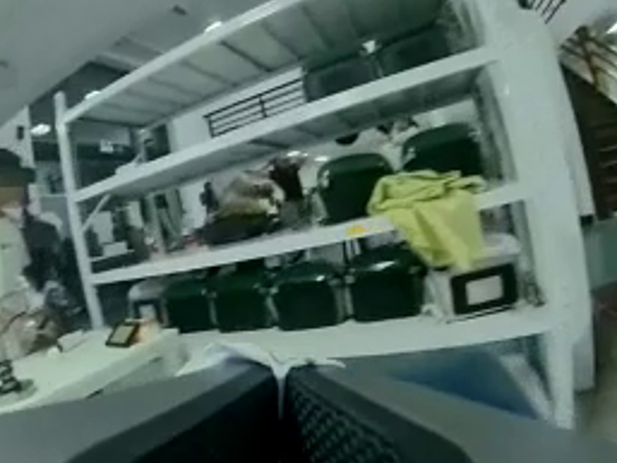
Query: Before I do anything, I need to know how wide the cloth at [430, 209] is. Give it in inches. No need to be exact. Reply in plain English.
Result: The real-world width of the cloth at [430, 209] is close to 11in.
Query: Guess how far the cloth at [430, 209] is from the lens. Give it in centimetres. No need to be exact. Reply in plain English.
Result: In camera coordinates, the cloth at [430, 209] has a depth of 101cm.
